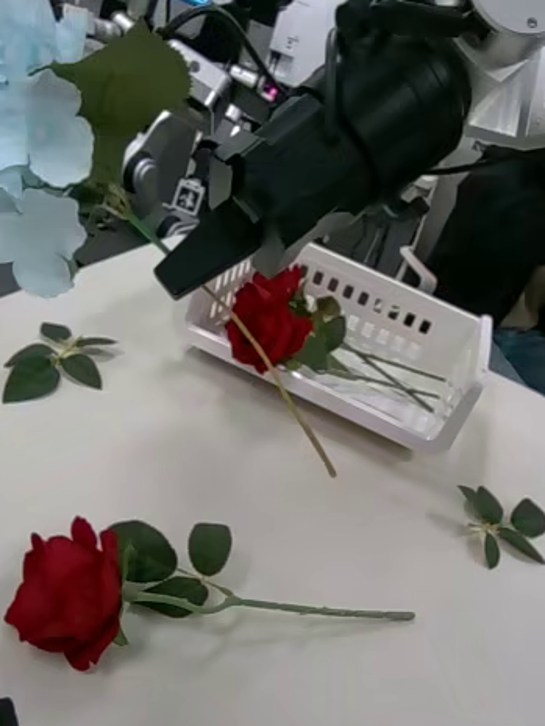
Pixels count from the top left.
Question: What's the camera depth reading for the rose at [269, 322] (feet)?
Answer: 2.3 ft.

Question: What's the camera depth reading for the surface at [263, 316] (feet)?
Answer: 2.3 ft.

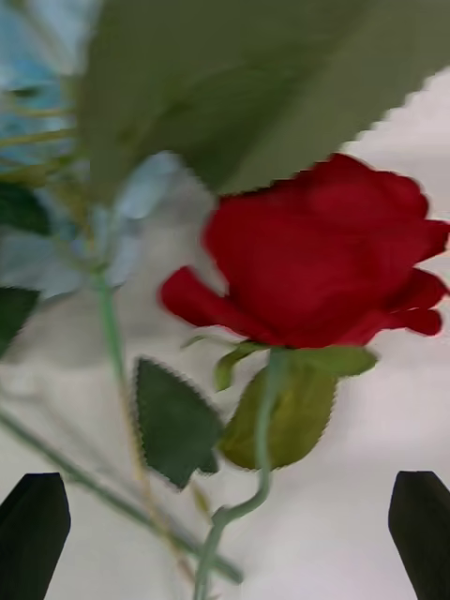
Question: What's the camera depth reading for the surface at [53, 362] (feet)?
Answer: 0.6 ft.

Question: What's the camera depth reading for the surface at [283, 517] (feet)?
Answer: 0.6 ft.

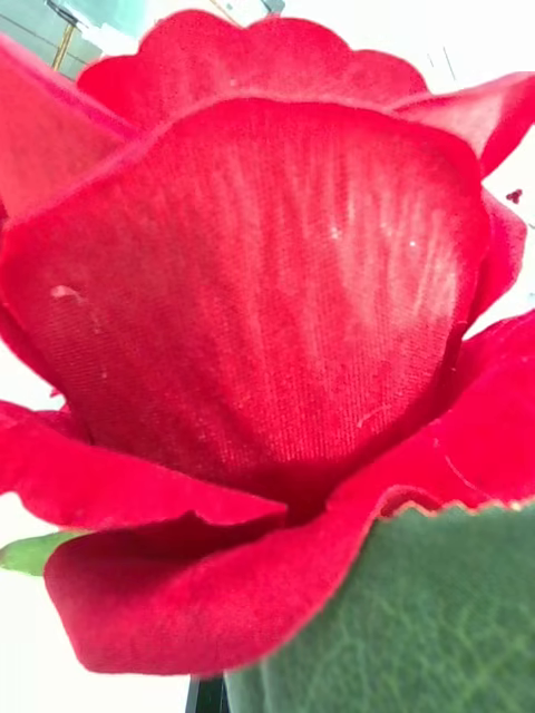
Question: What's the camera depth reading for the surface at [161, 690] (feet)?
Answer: 1.4 ft.

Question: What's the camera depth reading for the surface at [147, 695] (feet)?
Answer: 1.3 ft.

